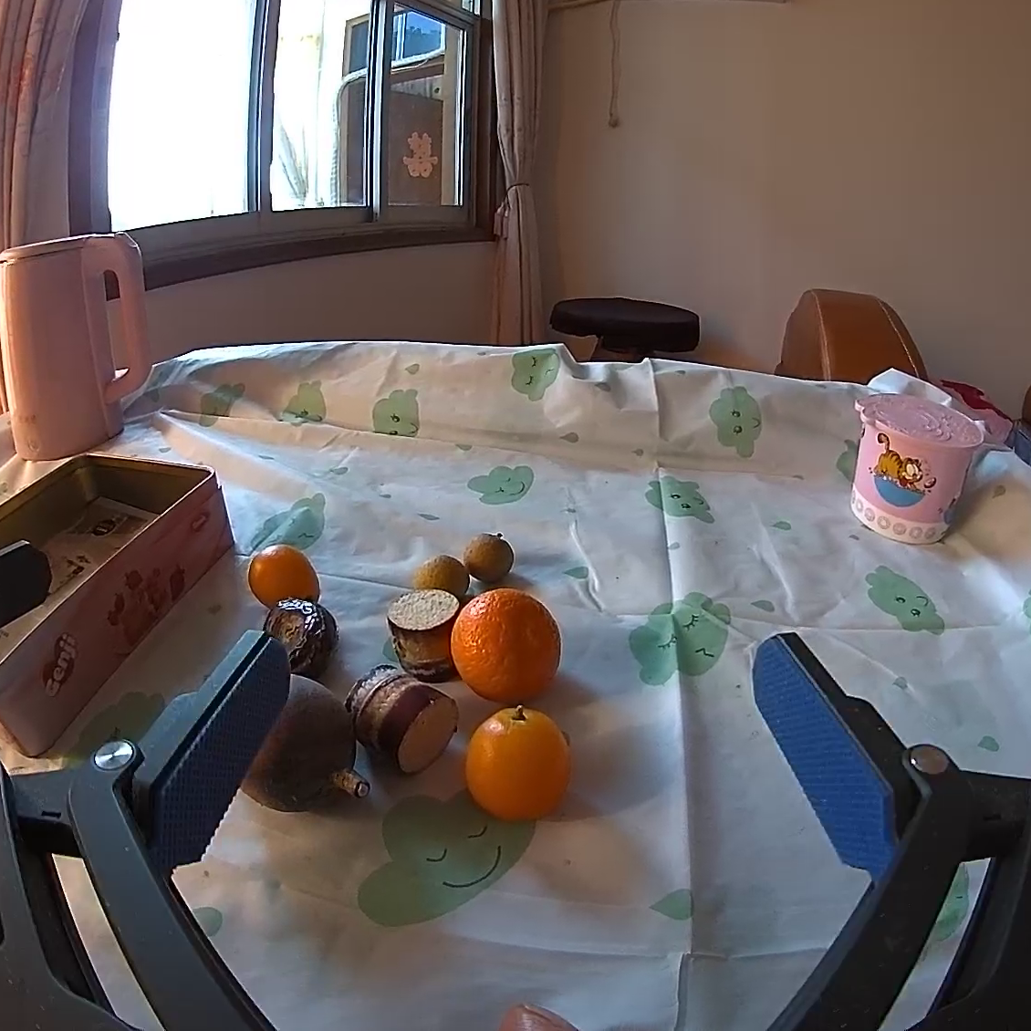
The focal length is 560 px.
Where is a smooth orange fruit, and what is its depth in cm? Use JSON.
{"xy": [505, 637], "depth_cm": 20.6}
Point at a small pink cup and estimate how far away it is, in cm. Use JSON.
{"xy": [916, 448], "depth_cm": 30.3}
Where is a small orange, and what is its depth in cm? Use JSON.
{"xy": [283, 571], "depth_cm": 25.4}
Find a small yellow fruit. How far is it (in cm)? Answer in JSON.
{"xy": [440, 571], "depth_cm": 27.0}
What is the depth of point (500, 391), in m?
0.472
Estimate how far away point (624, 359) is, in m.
2.129
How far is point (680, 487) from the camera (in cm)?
39.6
